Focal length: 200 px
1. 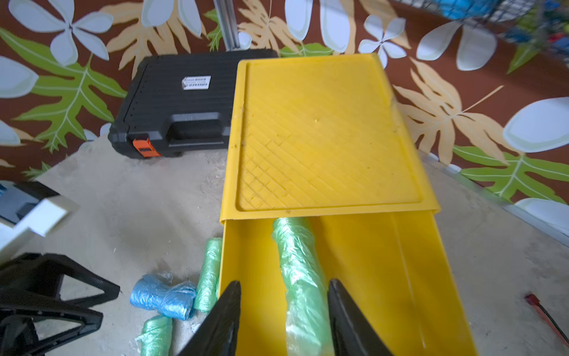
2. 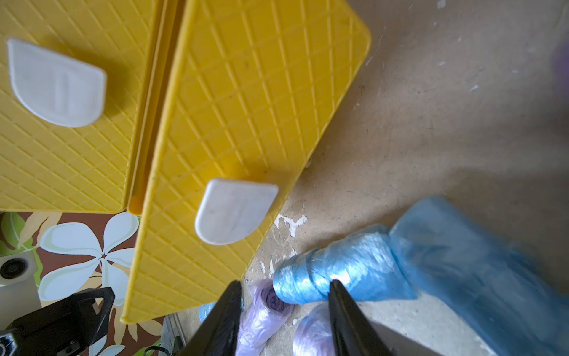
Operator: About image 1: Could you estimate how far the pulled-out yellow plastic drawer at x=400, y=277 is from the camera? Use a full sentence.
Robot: The camera's distance to the pulled-out yellow plastic drawer at x=400, y=277 comes out to 8.2in.
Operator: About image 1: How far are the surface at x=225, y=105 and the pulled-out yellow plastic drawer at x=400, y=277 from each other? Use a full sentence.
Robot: distance from the surface at x=225, y=105 to the pulled-out yellow plastic drawer at x=400, y=277 is roughly 16.4in
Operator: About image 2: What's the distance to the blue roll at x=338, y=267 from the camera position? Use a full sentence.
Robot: The distance from the camera to the blue roll at x=338, y=267 is 5.4in.
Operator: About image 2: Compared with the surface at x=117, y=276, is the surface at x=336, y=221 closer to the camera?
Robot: Yes
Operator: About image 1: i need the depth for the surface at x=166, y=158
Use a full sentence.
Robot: The depth of the surface at x=166, y=158 is 18.6in.
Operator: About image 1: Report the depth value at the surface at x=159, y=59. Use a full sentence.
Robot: From where the picture was taken, the surface at x=159, y=59 is about 20.4in away.
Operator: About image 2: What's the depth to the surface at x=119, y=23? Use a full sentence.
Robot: The surface at x=119, y=23 lies at roughly 4.4in from the camera.
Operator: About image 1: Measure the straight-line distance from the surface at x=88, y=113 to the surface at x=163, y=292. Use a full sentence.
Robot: From the surface at x=88, y=113 to the surface at x=163, y=292 it is 19.3in.
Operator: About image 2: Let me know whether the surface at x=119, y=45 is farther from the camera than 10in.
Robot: No
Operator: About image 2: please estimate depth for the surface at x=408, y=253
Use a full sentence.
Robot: In camera coordinates, the surface at x=408, y=253 has a depth of 4.0in.
